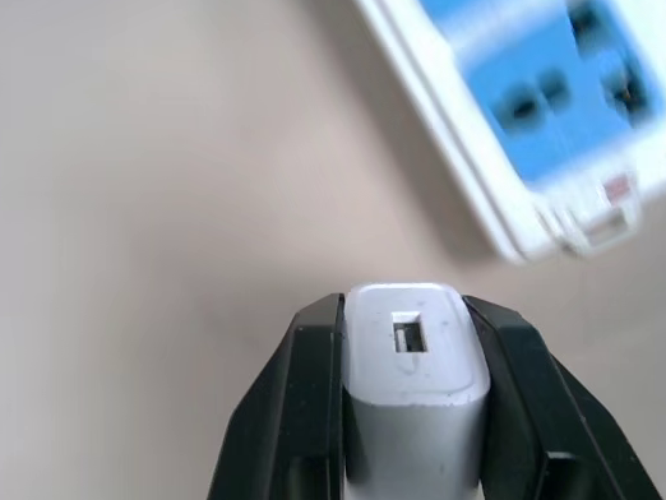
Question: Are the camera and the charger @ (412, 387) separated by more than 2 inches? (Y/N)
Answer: Y

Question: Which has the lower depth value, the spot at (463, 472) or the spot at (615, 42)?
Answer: the spot at (463, 472)

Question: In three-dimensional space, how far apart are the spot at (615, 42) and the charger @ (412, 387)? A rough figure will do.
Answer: 4 inches

